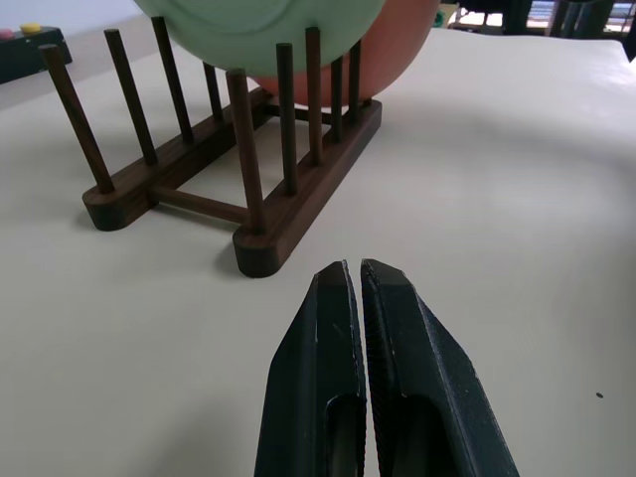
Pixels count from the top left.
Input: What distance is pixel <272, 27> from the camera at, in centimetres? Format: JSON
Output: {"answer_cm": 21.8}
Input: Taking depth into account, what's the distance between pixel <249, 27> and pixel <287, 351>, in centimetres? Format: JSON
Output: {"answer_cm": 21.3}
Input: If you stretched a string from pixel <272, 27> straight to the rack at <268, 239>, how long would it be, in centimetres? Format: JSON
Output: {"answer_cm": 12.2}
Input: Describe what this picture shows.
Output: A dark gripper points across a white tabletop toward a dark wooden rack holding a pale green dish and a salmon-pink dish.
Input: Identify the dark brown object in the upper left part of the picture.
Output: It is a wooden dish rack with upright pegs.
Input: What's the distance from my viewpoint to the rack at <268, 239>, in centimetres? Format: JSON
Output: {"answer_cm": 19.4}
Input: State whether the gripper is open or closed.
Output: Closed, or very nearly so.
